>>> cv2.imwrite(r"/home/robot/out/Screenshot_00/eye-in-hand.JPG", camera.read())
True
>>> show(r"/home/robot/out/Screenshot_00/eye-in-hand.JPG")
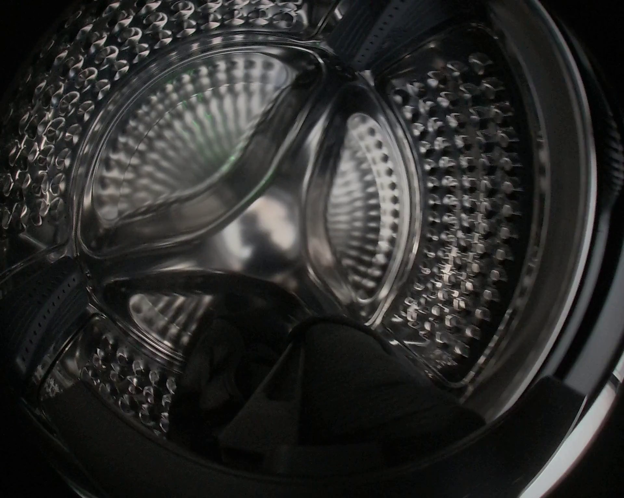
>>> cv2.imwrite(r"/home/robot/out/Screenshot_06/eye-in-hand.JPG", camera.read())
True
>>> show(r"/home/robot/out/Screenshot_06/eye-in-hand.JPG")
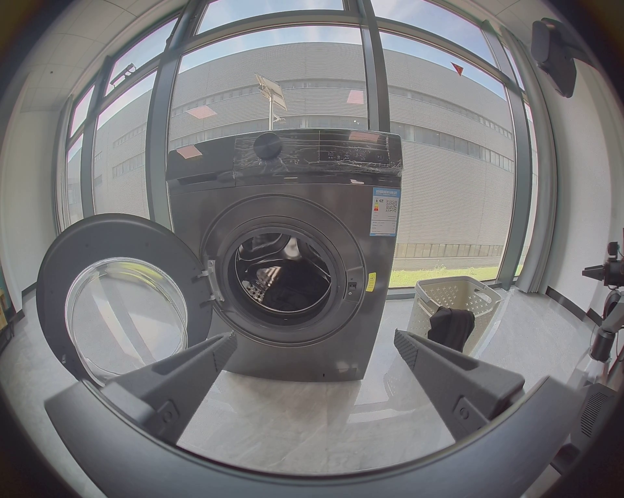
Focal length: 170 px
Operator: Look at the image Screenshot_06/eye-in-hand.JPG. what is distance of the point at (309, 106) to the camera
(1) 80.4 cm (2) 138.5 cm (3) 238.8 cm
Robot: (1)
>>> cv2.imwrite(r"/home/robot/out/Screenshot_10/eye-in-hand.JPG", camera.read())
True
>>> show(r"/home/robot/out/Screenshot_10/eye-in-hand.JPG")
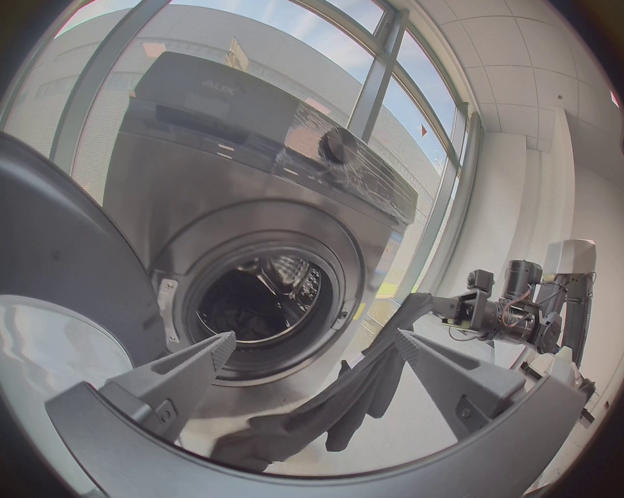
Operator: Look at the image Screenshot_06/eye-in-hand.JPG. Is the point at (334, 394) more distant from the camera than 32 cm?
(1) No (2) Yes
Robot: (2)
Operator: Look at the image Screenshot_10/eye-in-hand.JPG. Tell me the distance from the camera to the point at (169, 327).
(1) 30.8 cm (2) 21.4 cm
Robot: (2)
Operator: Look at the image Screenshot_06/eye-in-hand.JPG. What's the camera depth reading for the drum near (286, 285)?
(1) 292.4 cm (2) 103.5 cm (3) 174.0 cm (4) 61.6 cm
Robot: (4)
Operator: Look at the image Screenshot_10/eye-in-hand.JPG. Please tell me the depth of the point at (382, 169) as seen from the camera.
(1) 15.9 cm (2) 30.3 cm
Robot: (2)
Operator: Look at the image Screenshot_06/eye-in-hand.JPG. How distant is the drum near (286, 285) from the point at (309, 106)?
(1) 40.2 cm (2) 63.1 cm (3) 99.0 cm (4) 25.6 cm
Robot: (3)
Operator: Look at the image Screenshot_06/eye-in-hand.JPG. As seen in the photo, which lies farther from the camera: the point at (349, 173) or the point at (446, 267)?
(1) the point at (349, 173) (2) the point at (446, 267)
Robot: (2)
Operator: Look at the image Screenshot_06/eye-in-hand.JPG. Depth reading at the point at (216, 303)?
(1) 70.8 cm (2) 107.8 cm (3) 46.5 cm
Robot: (3)
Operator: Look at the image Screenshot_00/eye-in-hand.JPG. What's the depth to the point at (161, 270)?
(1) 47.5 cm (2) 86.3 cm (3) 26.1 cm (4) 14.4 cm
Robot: (4)
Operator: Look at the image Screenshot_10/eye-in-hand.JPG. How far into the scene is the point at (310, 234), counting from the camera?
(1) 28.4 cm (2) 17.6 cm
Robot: (1)
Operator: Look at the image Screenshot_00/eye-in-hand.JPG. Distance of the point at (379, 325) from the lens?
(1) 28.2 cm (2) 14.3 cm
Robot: (1)
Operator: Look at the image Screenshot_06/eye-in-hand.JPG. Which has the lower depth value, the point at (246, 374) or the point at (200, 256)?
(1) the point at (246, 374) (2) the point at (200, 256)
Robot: (2)
